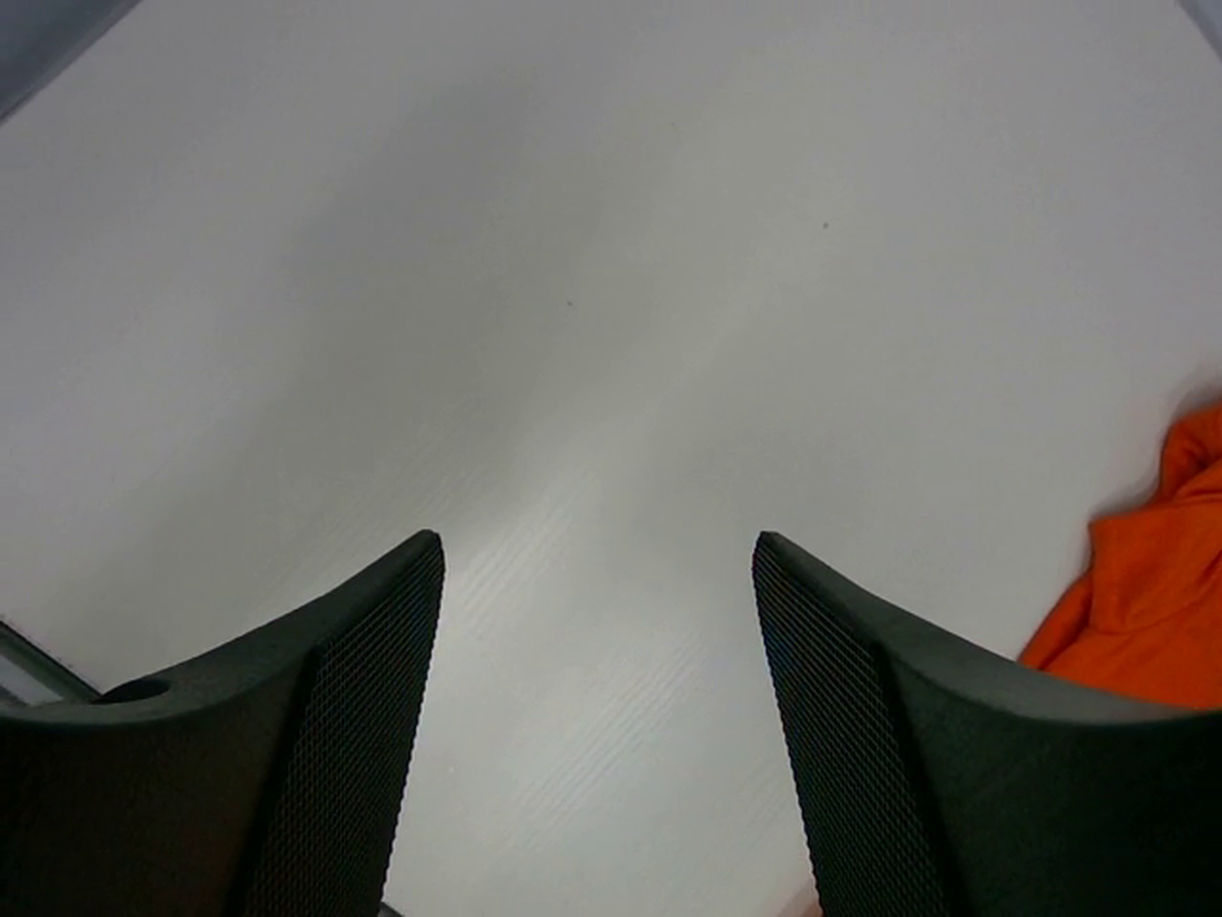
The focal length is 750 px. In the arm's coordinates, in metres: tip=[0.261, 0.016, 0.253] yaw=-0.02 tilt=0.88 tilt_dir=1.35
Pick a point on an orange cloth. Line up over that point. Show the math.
Orange cloth: at (1135, 629)
Where the gripper would land: (492, 488)
Error right in the image ≈ 0.385 m
Error up in the image ≈ -0.090 m
Image right, in the arm's axes = (cos(yaw), sin(yaw)) = (cos(-0.02), sin(-0.02)) = (1.000, -0.020)
Image up, in the arm's axes = (-sin(yaw), cos(yaw)) = (0.020, 1.000)
Move = error right * image right + error up * image up = 0.385 * (1.000, -0.020) + (-0.090) * (0.020, 1.000) = (0.383, -0.098) m
New position = tip + move = (0.261, 0.016) + (0.383, -0.098) = (0.644, -0.082) m
Distance to move = sqrt(0.383^2 + (-0.098)^2) = 0.395 m
Lined up already (within 0.02 m)? 0.395 >= 0.02, so no
